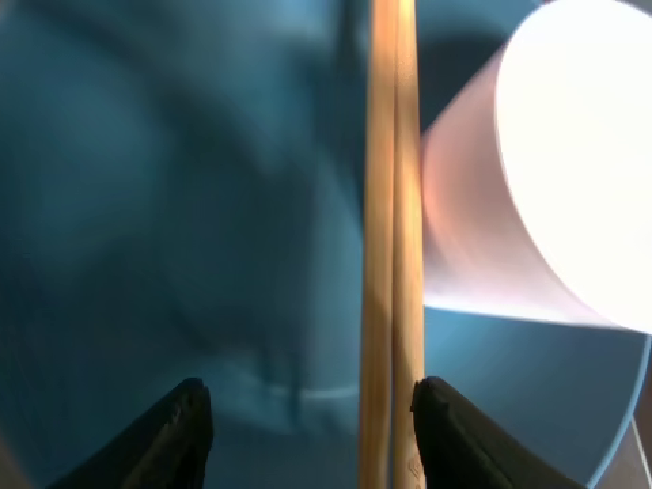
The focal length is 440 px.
Prompt: Camera distance of point x=592, y=390? Tell me briefly.
Response: In camera coordinates, point x=592, y=390 has a depth of 0.138 m.

Prompt: In this picture, how far from the camera is point x=328, y=366? Tell me briefly.
Response: Point x=328, y=366 is at a depth of 0.152 m.

Prompt: Pick the nearer of point x=548, y=447 and point x=25, y=435. Tell me briefly.
Response: Of point x=548, y=447 and point x=25, y=435, the one in front from the camera's view is point x=25, y=435.

